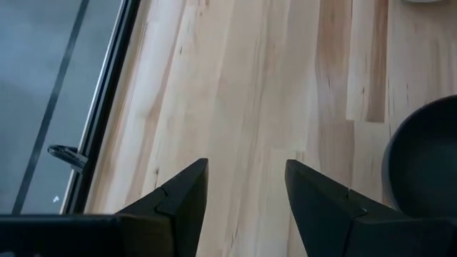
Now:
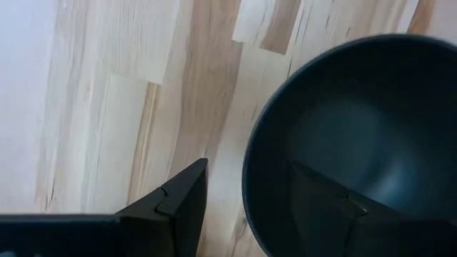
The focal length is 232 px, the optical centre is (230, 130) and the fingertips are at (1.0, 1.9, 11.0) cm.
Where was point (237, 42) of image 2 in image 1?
[349, 121]
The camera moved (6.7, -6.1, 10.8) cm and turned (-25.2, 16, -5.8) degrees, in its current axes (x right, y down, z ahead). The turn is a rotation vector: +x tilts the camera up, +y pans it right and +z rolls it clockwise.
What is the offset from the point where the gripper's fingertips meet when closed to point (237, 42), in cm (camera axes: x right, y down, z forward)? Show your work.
Match in image 1: (349, 121)
Lens distortion: small
Without the rotation = (349, 121) rotated by (25.2, -16, 5.8) degrees = (289, 26)
Disparity in x = 289 - 237 = 52 px
Pixels from centre = 289 - 230 = 59 px
Depth = (focal length * move right - pixels from centre * move ahead) / disparity = (232 * 6.7 - 59 * 10.8) / 52 = (1554.4 - 637.2) / 52 = 917.2 / 52 = 17.6 cm
Right of the camera = (x - centre x) * depth / focal length = (237 - 230) * 17.6 / 232 = 0.5 cm
Down from the camera = (y - centre y) * depth / focal length = (42 - 130) * 17.6 / 232 = -6.7 cm
Offset = (right, down, depth) - fingertips = (0.5, -6.7, 17.6) - (1.0, 1.9, 11.0) = (-0.5, -8.6, 6.6) cm
If I closed now, would that point be between the fingertips? no
